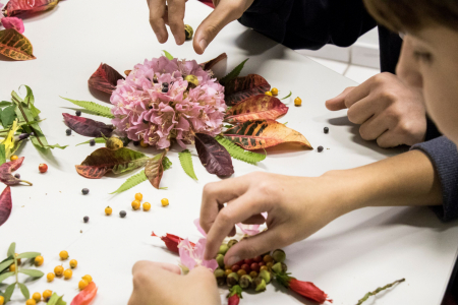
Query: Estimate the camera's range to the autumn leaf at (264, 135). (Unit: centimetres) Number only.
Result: 87
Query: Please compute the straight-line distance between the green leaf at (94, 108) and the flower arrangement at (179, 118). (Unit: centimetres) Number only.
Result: 15
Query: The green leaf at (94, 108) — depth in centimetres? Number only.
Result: 91
